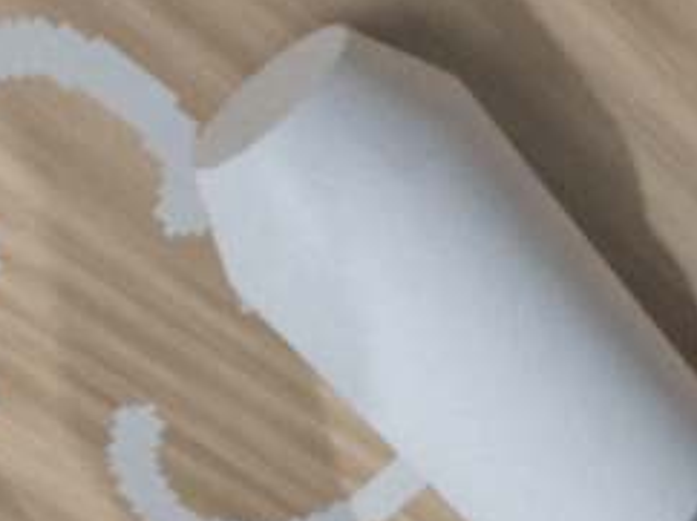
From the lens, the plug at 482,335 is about 7.3 centimetres away.
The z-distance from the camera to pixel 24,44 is 8.3 centimetres.
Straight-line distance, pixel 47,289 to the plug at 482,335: 3.6 centimetres.
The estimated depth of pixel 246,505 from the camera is 10.2 centimetres.
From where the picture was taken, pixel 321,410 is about 9.7 centimetres away.
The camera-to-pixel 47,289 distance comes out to 9.2 centimetres.
